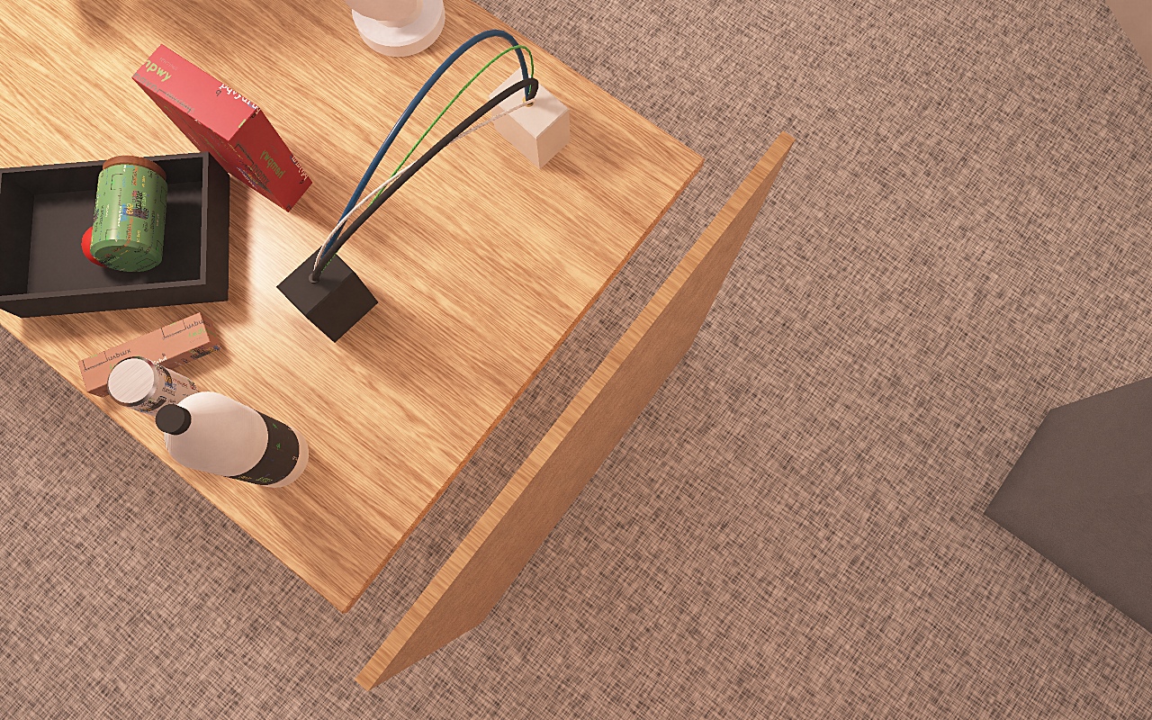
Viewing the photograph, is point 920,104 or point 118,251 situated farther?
point 920,104

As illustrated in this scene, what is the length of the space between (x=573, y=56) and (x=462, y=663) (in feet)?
5.353

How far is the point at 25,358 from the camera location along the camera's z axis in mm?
2139

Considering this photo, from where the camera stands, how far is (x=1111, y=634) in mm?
1961

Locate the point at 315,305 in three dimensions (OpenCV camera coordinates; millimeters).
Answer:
(-335, -70, 1071)

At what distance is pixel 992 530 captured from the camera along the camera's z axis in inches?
79.51

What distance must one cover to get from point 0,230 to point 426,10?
0.689m

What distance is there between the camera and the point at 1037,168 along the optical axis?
88.35 inches

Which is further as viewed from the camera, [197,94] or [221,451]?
[197,94]

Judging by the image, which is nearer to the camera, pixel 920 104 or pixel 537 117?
pixel 537 117

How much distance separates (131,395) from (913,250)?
1873 millimetres

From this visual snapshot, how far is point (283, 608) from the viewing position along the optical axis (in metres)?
1.988

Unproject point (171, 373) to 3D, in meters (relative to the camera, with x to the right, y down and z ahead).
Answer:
(-0.541, 0.017, 1.114)

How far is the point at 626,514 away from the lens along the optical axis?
203.5cm

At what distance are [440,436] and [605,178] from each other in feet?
1.493

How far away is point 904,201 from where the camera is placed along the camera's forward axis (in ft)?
7.298

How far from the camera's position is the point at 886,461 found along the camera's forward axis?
2.061m
